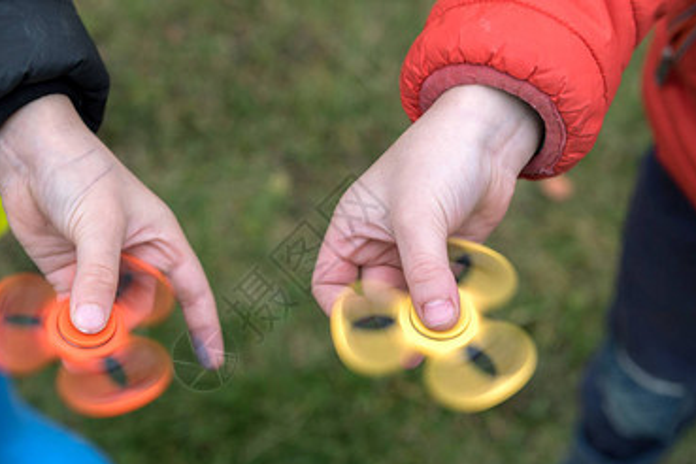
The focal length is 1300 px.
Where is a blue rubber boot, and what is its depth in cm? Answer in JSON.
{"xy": [23, 459], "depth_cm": 73.8}
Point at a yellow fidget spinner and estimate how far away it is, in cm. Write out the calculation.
Location: (446, 353)
Edges: (331, 323), (534, 344)
Size in the image = √((534 − 331)² + (344 − 323)²) = 204 px
Actual size ≈ 7.8 cm
Depth = focal length × actual size / size in the image = 1300 × 7.8 / 204 = 49.7 cm
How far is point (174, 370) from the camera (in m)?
0.519
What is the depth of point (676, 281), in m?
0.573
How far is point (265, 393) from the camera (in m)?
0.754
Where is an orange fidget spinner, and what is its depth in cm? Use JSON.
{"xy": [82, 355], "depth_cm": 47.0}
